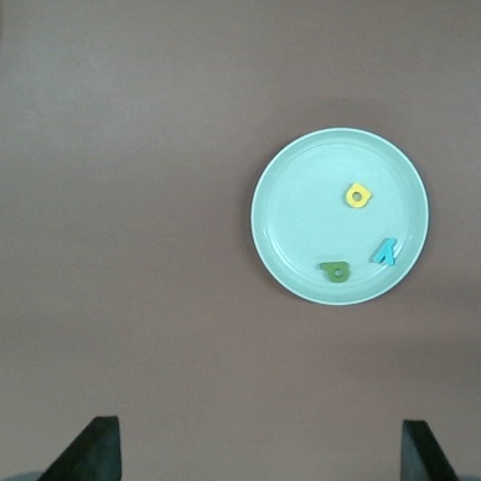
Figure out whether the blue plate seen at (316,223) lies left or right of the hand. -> Right
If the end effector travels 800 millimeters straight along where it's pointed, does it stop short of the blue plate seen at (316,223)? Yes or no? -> No
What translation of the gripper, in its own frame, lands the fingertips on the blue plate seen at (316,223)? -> 38 millimeters to the right, 51 millimeters up and 402 millimeters forward
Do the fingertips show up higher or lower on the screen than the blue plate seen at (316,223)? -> Lower
